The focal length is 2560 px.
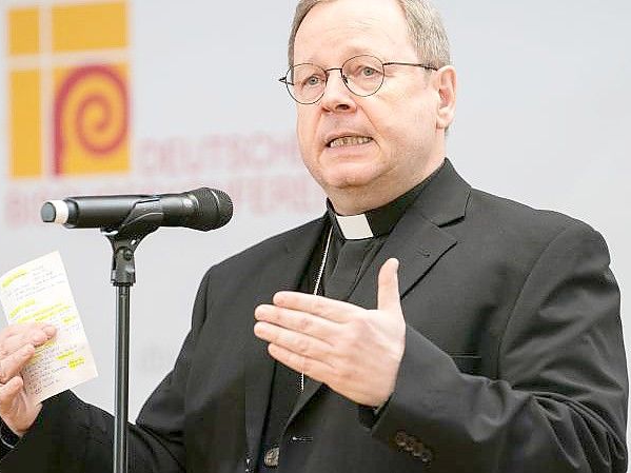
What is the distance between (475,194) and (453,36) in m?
2.76

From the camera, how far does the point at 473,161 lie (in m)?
8.50

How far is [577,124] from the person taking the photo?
27.1ft

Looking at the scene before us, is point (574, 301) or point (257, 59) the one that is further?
point (257, 59)

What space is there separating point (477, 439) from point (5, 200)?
5800mm

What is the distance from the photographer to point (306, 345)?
4.26m

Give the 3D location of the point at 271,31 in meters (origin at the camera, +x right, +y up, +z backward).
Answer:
(-0.16, 0.75, -9.28)

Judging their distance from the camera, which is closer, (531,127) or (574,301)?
(574,301)

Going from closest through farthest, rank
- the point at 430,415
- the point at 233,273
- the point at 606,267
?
the point at 430,415 < the point at 606,267 < the point at 233,273

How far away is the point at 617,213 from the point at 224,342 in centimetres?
241

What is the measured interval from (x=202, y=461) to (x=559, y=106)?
9.17 feet

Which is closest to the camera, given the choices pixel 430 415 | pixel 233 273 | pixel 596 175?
pixel 430 415

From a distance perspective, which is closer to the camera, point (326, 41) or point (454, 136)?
point (326, 41)

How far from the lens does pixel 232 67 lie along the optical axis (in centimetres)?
943

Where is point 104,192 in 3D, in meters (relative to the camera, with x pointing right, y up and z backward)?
(-0.79, 0.17, -9.63)

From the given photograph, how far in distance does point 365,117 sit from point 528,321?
0.78m

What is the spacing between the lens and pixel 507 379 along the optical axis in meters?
5.04

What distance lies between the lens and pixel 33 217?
996 cm

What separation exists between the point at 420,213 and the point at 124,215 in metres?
1.09

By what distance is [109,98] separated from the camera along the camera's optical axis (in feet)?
31.9

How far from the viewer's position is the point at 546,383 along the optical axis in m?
4.96

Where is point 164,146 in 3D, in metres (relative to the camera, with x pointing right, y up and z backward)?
(-0.56, 0.33, -9.50)

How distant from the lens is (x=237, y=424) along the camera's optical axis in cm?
573
